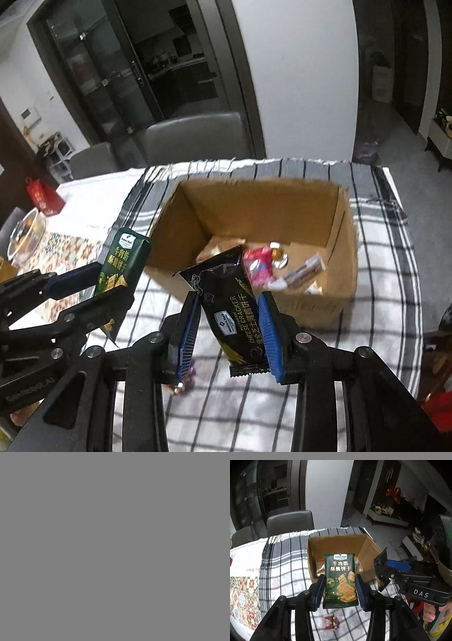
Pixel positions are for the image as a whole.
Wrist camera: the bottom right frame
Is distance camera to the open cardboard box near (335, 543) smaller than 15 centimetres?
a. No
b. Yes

a

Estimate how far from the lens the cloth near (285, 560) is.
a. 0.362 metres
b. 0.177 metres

a

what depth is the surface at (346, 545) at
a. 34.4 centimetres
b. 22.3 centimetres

a

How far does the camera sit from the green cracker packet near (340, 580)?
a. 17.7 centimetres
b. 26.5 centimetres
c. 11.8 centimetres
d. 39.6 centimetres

c

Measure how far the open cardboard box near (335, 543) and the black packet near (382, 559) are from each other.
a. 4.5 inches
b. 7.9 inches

b

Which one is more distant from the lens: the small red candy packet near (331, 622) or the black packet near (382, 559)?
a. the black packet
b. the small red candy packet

b

